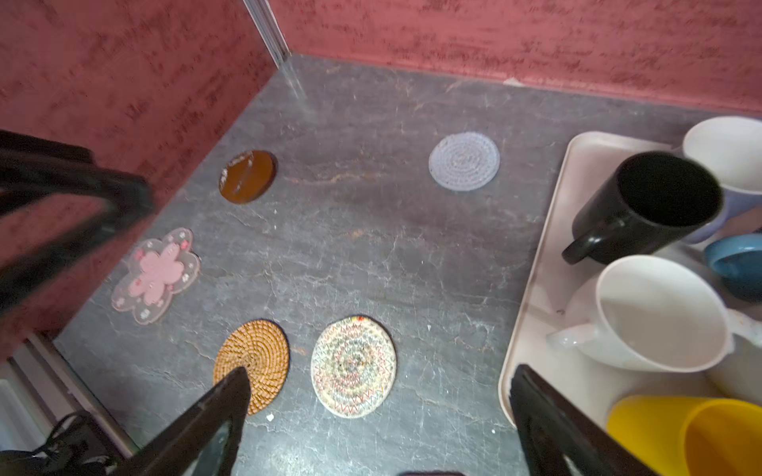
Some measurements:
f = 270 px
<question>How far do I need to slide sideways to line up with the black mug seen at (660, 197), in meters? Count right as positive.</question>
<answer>+0.302</answer>
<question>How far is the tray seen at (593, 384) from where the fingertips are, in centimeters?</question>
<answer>30.0</answer>
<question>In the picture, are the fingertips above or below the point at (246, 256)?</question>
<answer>below</answer>
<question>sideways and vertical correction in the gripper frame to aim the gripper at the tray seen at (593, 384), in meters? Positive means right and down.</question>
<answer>+0.224, +0.165</answer>
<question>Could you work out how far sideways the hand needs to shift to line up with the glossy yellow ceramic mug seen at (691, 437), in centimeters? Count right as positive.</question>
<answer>+20.9</answer>
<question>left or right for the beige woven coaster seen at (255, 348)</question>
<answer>left</answer>
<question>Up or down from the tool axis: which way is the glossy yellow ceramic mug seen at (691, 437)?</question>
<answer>down</answer>
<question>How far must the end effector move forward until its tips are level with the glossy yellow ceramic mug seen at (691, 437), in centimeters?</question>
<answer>3.6</answer>
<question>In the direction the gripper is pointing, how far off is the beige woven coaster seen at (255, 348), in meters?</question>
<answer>0.194</answer>
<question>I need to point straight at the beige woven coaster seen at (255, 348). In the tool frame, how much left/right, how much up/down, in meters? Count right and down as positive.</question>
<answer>-0.159, +0.205</answer>
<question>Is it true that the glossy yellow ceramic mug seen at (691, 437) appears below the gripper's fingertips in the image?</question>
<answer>yes</answer>
